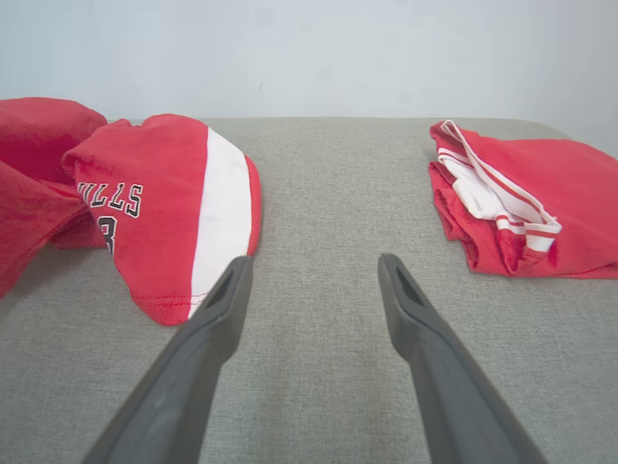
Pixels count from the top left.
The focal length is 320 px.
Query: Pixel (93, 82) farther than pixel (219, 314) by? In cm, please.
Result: 52.3
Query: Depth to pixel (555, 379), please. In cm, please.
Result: 16.6
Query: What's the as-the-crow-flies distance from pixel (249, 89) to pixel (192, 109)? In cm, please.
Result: 11.9
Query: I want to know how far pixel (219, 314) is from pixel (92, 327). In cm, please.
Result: 17.5
